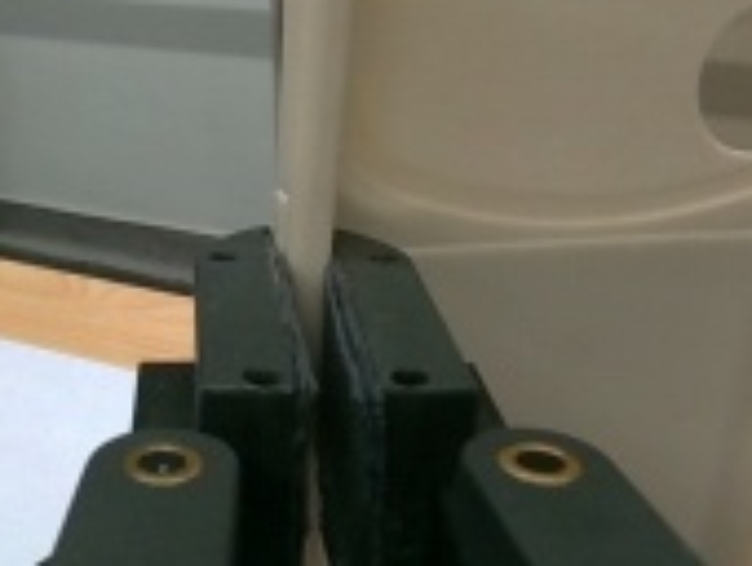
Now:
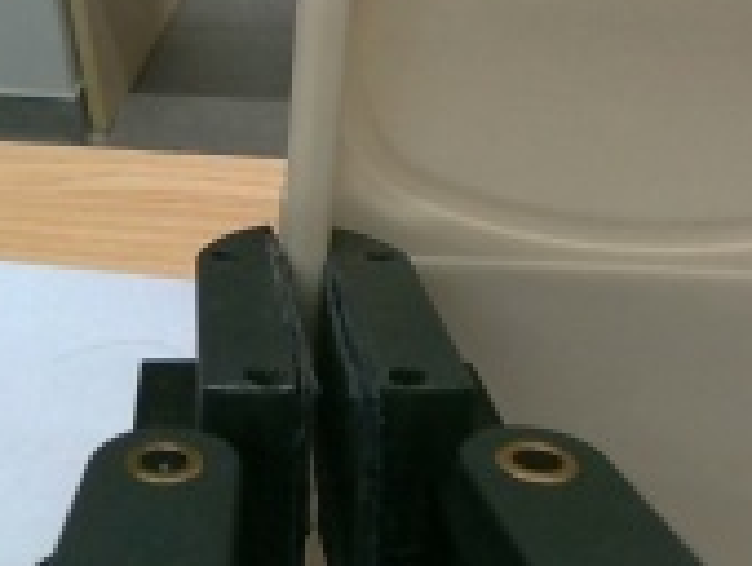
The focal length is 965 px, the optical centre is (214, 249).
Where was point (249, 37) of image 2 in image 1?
hidden
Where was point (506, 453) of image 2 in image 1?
on the gripper
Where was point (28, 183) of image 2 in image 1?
hidden
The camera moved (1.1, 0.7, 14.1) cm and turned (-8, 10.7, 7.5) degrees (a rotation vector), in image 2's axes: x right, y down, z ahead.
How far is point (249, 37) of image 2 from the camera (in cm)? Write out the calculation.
Match in image 1: hidden, so can't triangulate
Depth ≈ 172.9 cm
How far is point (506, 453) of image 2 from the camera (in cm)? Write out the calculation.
Match in image 1: it moves with the camera, so can't triangulate
Depth ≈ 7.0 cm
